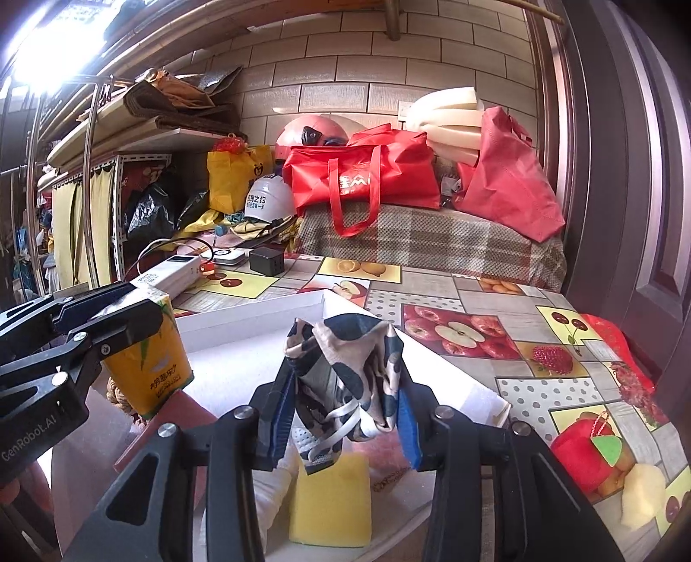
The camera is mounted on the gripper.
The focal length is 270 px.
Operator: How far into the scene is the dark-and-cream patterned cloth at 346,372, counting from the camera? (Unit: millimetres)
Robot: Around 90 mm.
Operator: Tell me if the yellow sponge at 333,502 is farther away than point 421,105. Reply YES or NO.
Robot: NO.
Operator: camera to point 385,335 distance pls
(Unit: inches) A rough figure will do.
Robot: That's 4 in.
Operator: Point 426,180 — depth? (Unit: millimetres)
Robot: It's roughly 603 mm from the lens.
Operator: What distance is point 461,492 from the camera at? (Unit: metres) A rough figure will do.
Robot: Depth: 0.04 m.
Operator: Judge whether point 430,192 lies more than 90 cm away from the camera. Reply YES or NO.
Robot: NO.
